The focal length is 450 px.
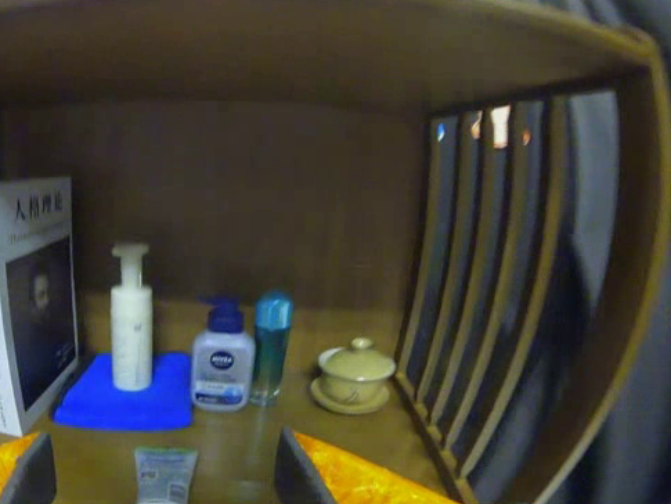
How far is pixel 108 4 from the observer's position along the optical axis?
0.166m

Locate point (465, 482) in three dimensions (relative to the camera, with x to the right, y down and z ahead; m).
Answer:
(0.131, 0.214, 0.331)

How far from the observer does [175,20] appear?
20.1cm

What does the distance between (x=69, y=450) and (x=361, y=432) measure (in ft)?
0.922

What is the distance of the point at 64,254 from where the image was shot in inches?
15.64

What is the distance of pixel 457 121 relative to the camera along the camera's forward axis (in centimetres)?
43.4

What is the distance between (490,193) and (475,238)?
0.048 meters

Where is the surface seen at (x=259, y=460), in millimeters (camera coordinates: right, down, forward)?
(-54, 210, 360)

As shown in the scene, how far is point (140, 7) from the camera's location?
17.6cm

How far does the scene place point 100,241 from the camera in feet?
1.567

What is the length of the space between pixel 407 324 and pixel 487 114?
283 millimetres

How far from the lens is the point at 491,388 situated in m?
0.328

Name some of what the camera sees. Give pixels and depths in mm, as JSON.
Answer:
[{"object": "blue cloth", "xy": [123, 400], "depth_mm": 380}, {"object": "wooden top shelf", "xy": [204, 29], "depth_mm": 223}, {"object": "saucer", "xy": [350, 403], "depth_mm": 450}, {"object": "small white tube", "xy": [161, 501], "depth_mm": 247}, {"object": "white pump bottle", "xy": [132, 319], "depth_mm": 404}, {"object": "blue-capped bottle", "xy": [224, 356], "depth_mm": 414}]

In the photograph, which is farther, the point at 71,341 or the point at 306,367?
the point at 306,367

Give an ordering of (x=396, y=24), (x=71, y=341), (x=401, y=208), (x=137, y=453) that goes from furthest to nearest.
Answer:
1. (x=401, y=208)
2. (x=71, y=341)
3. (x=137, y=453)
4. (x=396, y=24)

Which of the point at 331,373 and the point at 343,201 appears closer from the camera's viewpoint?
the point at 331,373

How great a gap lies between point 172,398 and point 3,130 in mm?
419

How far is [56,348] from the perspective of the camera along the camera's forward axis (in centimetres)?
38.5
